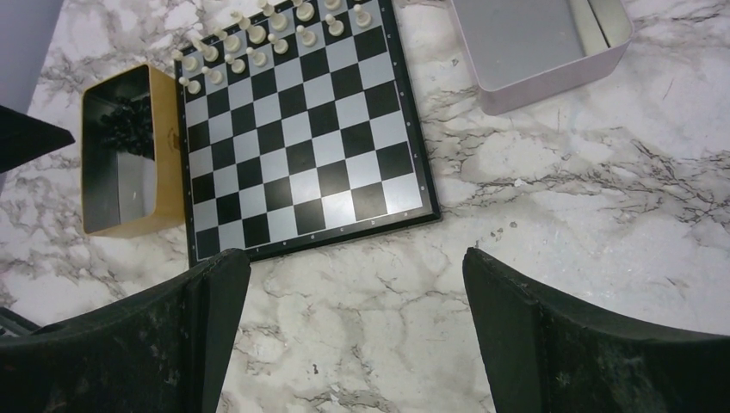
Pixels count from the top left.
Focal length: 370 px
Prompt: How far would I have to move to get from the grey rectangular metal tray at x=534, y=44 to the point at x=559, y=284 in a straight line?
Response: About 21.5 cm

Prompt: please estimate depth for the grey rectangular metal tray at x=534, y=44
Response: About 33.8 cm

Prompt: Figure out whether the point at x=270, y=316 or the point at x=666, y=47 is nearer the camera.
Response: The point at x=666, y=47

Prompt: What's the range from the camera to the point at x=680, y=317?
Response: About 27.4 cm

Prompt: closer one? the point at x=559, y=284 / the point at x=217, y=90
Response: The point at x=559, y=284

